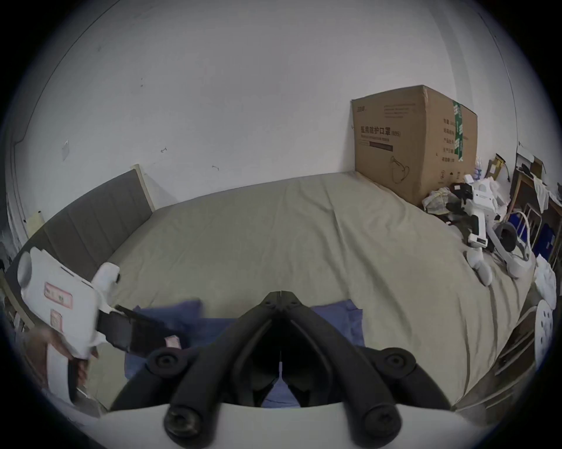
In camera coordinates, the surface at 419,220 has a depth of 0.443 m.
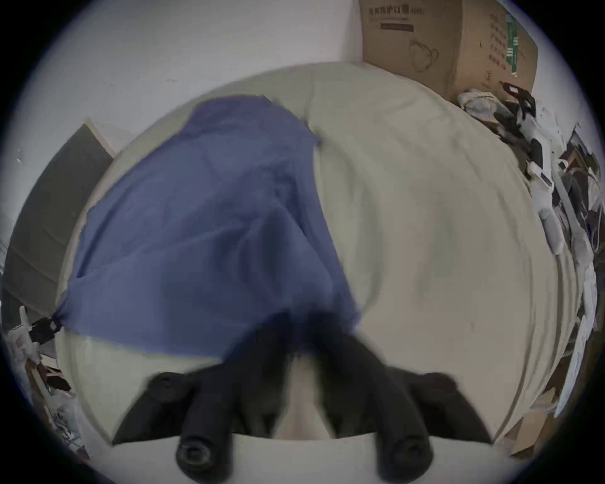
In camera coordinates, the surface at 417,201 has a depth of 0.124 m.
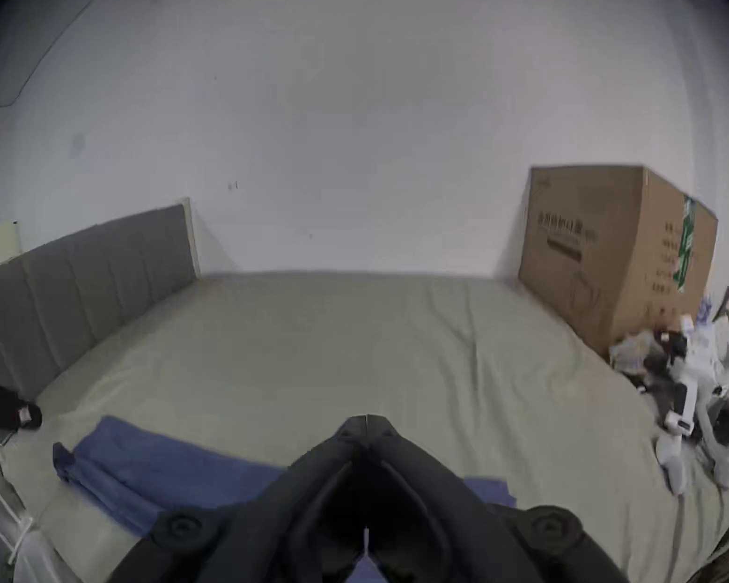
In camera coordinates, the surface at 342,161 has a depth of 0.953 m.
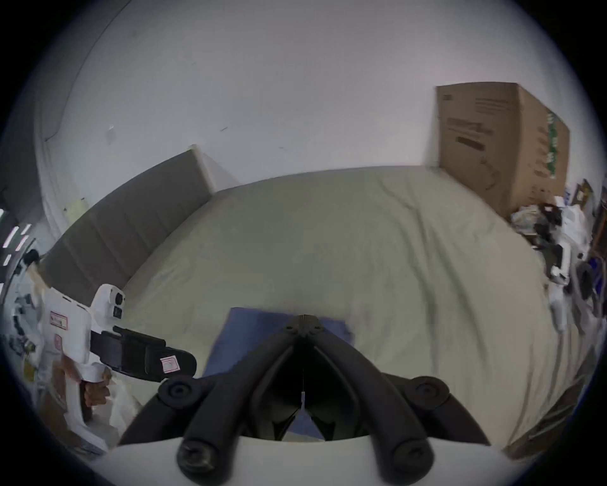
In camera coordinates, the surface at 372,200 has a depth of 0.584 m.
